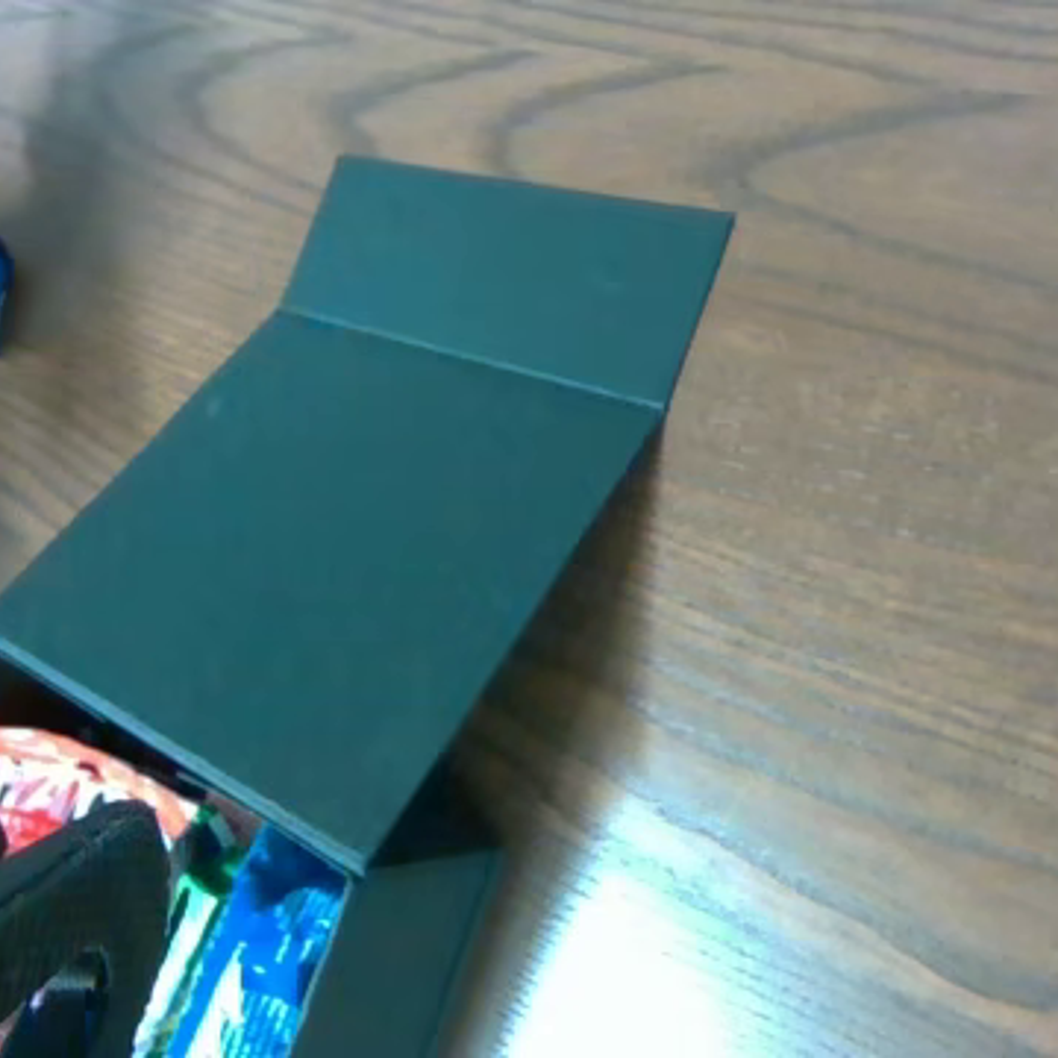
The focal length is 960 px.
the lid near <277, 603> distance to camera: 330 millimetres
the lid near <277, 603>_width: 254 millimetres
